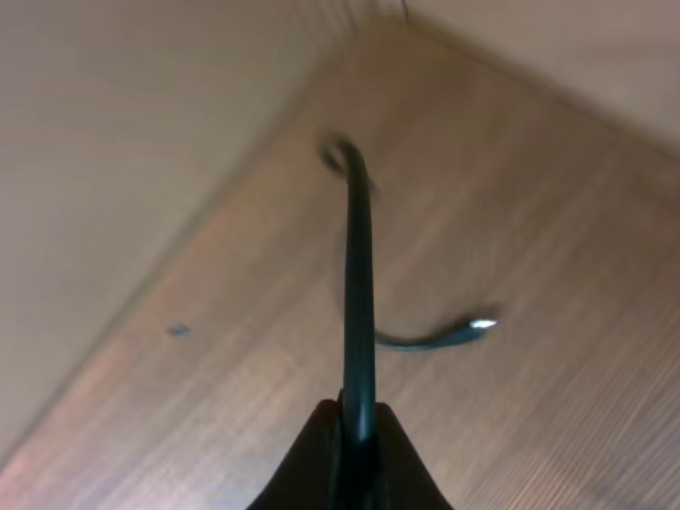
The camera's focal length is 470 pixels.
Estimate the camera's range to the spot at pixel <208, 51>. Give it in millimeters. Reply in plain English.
I'd say 365 mm.

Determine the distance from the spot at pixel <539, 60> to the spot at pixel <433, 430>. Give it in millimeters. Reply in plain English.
It's about 301 mm.

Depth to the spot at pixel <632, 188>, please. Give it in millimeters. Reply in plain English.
Depth: 345 mm.

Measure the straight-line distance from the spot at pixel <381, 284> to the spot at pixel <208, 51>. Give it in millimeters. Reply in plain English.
They're about 228 mm apart.

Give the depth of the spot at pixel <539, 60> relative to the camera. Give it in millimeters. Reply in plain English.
The camera is 367 mm from the spot at pixel <539, 60>.

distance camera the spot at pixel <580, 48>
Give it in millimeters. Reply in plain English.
Depth: 323 mm.

